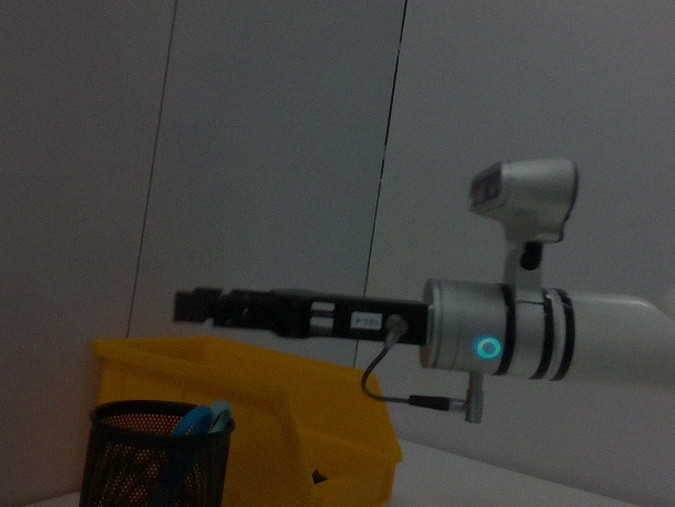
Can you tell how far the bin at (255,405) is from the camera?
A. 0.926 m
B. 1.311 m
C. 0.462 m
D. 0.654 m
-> C
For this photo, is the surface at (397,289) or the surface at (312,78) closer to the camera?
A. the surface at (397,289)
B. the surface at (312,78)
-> B
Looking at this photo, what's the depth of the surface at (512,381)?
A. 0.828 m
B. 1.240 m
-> A
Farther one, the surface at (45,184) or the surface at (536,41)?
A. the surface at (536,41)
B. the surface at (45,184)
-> A
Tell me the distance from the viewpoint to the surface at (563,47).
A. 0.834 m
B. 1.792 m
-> A
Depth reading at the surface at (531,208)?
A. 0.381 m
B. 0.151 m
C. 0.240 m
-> A
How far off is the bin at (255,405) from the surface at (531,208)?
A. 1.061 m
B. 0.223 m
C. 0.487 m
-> B
